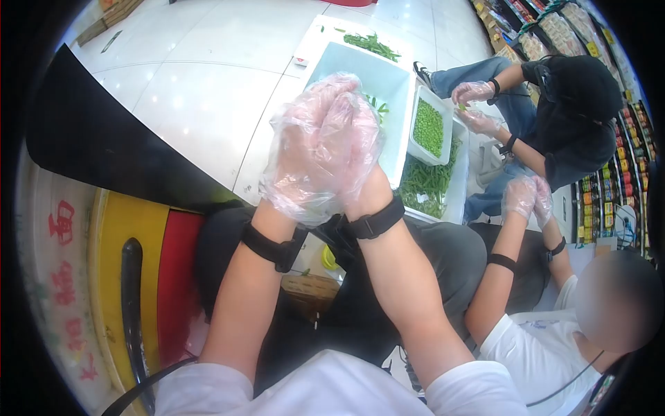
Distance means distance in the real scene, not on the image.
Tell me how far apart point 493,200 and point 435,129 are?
1.177 ft

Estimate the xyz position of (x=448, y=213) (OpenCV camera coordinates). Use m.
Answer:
(0.467, 0.018, 0.823)

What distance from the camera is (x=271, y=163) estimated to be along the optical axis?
0.187 m

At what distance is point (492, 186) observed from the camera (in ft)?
2.191

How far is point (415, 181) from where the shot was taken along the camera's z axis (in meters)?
0.849

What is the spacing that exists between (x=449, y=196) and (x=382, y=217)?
0.779 meters

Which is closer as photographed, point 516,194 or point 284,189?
point 284,189

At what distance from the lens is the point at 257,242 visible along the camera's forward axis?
0.689ft

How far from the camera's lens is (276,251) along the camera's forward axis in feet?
0.705

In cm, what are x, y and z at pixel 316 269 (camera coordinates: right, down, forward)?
(-8.6, 22.8, 77.9)

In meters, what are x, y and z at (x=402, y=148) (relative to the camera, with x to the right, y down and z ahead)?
(0.190, -0.184, 0.604)

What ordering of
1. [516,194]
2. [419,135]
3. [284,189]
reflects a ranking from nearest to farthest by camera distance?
[284,189] < [516,194] < [419,135]

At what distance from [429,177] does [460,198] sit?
166mm

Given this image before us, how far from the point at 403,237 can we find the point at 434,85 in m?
0.988

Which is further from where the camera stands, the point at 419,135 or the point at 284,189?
the point at 419,135

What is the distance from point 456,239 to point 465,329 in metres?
0.203

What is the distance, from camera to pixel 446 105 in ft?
2.455

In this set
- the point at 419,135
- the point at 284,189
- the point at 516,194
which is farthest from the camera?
the point at 419,135

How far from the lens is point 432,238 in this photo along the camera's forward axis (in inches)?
14.98

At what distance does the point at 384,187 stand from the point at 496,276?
308 millimetres

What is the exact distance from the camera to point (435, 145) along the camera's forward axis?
0.746 m

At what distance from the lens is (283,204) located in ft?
0.615
